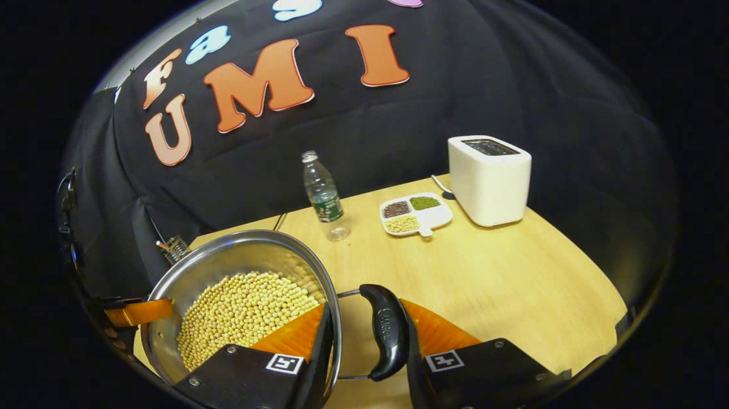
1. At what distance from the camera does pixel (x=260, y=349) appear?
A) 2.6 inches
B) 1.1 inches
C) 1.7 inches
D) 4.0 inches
A
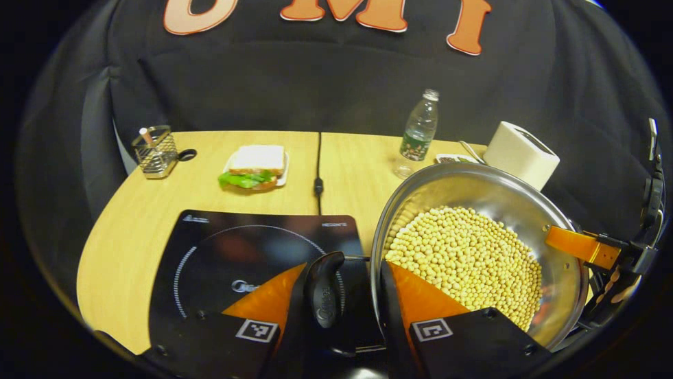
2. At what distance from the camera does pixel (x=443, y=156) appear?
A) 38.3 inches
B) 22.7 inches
B
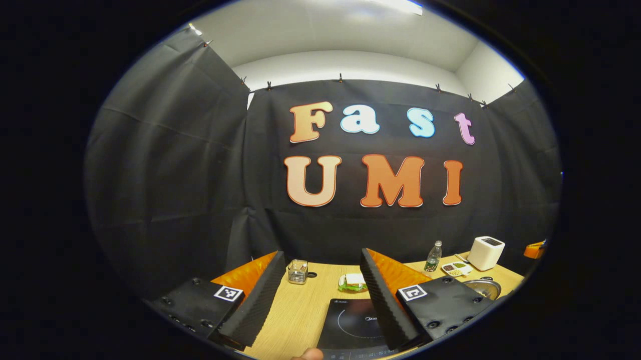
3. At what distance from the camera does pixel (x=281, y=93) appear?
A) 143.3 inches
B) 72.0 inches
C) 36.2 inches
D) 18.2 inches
C
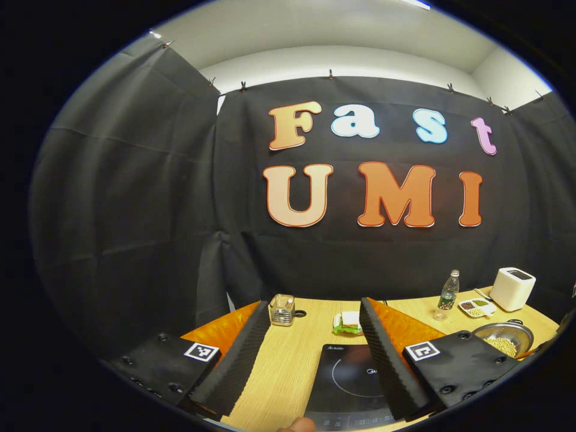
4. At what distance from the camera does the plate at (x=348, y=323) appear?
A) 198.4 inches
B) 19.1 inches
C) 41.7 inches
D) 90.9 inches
B
